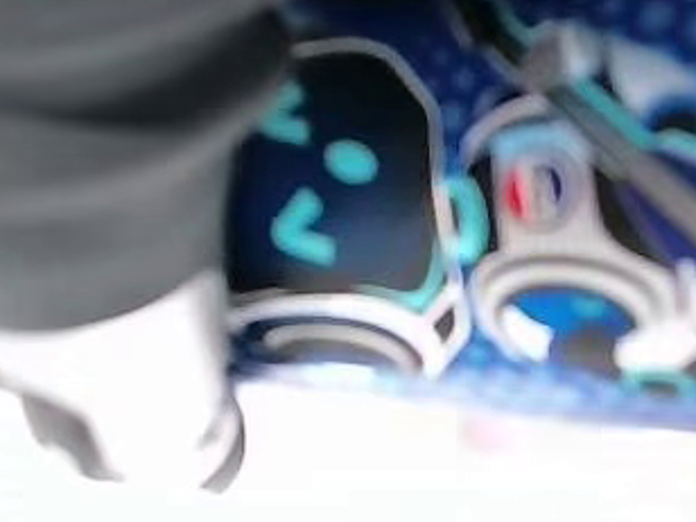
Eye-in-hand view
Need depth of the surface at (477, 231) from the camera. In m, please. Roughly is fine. 0.07 meters
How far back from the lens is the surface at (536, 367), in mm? 80 millimeters
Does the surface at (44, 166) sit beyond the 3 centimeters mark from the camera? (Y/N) Y
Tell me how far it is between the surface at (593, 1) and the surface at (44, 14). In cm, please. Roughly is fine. 5 centimeters
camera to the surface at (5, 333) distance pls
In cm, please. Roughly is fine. 8 centimeters
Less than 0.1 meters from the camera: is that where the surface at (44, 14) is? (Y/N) Y
